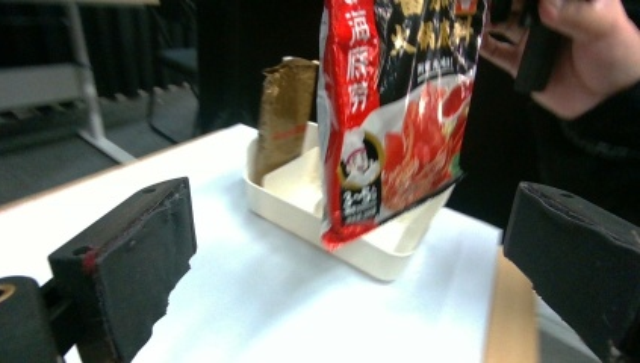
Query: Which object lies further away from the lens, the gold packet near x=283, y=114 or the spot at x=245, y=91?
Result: Measured from the camera, the farther of the gold packet near x=283, y=114 and the spot at x=245, y=91 is the spot at x=245, y=91.
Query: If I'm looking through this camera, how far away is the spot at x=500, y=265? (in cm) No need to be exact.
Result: The spot at x=500, y=265 has a depth from the camera of 45 centimeters.
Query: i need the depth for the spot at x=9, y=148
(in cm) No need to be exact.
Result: Seen from the camera, the spot at x=9, y=148 lies at a depth of 152 centimeters.
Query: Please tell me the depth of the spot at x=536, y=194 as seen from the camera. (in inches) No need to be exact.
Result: The range from the camera to the spot at x=536, y=194 is 3 inches.
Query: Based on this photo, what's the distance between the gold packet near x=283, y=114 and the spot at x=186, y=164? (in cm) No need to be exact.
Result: The actual distance between the gold packet near x=283, y=114 and the spot at x=186, y=164 is close to 20 centimeters.
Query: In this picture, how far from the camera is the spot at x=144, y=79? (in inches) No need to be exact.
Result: The spot at x=144, y=79 has a depth from the camera of 89 inches.
